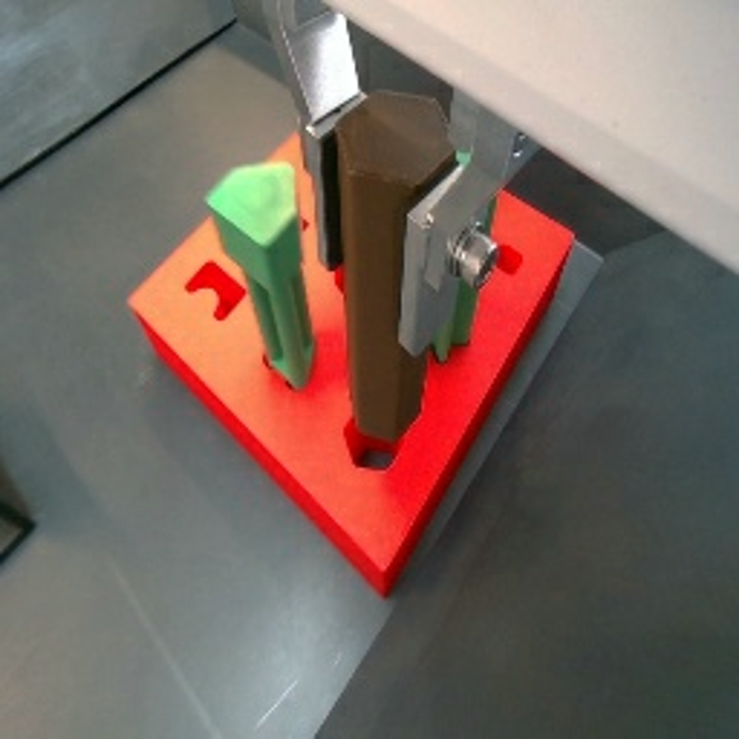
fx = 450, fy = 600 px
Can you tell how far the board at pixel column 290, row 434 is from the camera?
26.6 centimetres
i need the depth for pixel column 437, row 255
11.0 centimetres
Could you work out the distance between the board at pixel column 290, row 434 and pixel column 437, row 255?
17.4 centimetres
